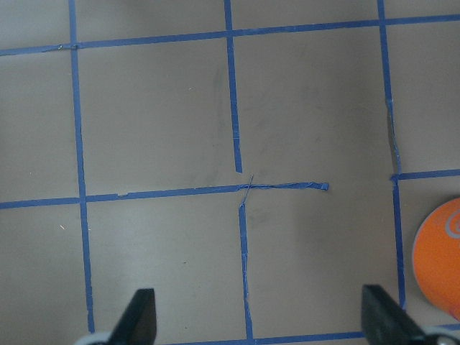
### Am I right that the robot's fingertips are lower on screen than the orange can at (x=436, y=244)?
yes

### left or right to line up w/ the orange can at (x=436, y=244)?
right

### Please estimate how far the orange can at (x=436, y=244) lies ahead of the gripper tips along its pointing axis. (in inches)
11.4 in

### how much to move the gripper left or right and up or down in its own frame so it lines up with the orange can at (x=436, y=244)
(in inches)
right: 10.5 in / down: 2.7 in

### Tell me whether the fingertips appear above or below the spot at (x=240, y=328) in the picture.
above

